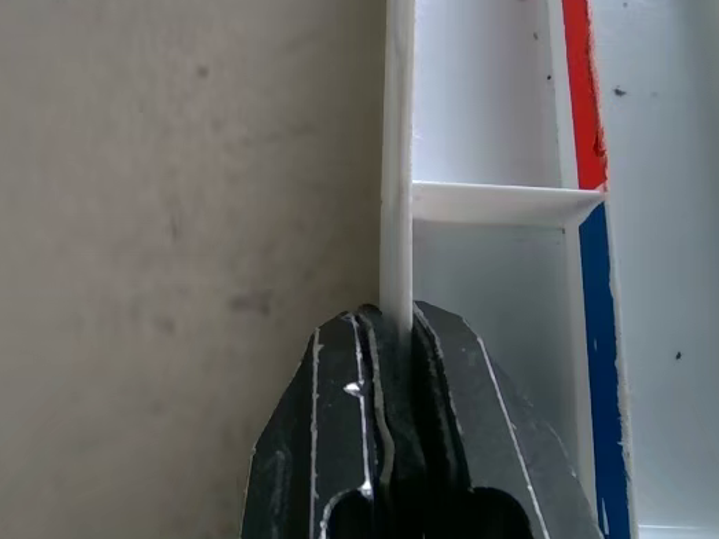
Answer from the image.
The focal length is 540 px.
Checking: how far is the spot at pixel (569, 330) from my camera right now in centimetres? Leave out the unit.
10.5

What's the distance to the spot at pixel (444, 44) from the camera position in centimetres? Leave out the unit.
12.6

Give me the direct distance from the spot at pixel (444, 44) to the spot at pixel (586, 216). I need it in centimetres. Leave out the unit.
5.2

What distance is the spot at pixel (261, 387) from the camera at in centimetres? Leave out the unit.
10.1

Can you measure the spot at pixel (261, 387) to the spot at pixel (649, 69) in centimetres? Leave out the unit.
11.2

